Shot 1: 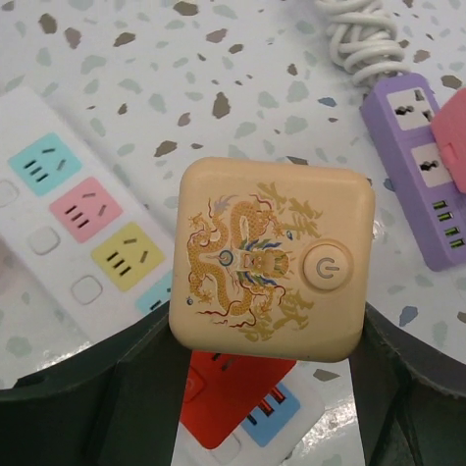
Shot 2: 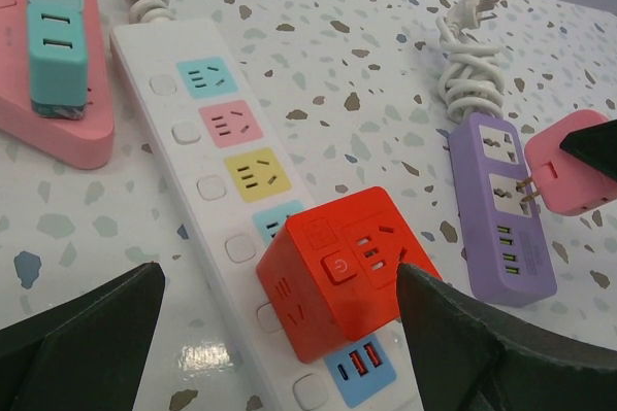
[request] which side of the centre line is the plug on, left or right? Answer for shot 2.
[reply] Right.
